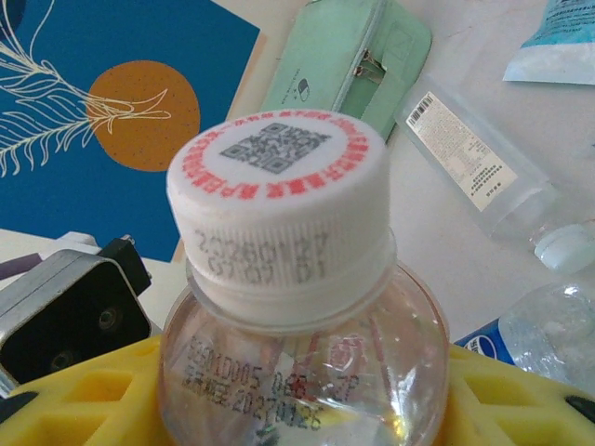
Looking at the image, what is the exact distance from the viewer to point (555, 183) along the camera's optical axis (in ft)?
0.87

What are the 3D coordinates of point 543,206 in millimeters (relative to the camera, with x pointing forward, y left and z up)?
(224, -153, 10)

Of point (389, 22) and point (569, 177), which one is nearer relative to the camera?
point (569, 177)

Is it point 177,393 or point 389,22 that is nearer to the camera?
point 177,393

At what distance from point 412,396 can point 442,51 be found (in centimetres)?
42.4

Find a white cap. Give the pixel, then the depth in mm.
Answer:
(279, 204), 53 mm

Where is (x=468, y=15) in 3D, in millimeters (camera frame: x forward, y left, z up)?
(379, -181, 218)

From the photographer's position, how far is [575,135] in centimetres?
26.4

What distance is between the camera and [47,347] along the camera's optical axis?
10.7 cm

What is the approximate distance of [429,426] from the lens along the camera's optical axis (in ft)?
0.20

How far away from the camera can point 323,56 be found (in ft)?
1.44

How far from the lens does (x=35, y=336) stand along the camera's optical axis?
103 mm

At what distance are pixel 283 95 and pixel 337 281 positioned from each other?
487 mm

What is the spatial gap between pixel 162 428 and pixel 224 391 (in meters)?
0.02

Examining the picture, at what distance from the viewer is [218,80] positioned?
55.0 centimetres

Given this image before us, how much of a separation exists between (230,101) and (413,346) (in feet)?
1.84

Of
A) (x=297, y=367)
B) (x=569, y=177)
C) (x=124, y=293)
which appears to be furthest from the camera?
(x=569, y=177)

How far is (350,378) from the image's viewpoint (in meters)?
0.06
